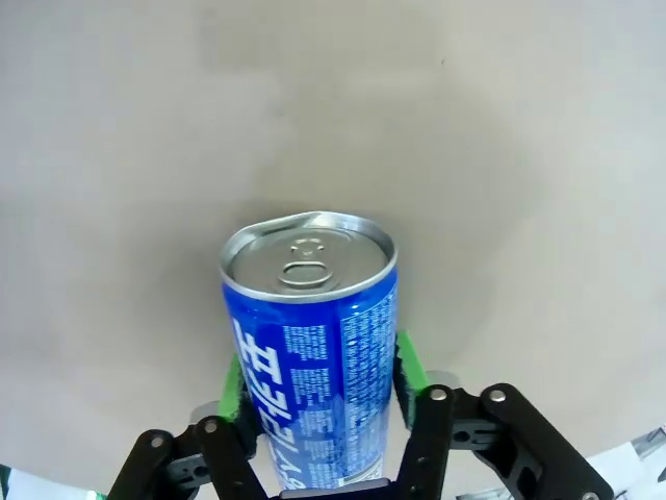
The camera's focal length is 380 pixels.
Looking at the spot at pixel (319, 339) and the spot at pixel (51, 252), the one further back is the spot at pixel (51, 252).
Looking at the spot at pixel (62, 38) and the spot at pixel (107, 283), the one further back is the spot at pixel (107, 283).
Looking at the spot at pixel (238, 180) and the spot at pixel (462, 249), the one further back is the spot at pixel (462, 249).
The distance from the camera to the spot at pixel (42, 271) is 13.5 centimeters.
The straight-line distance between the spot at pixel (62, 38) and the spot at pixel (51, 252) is 8.9 centimeters.
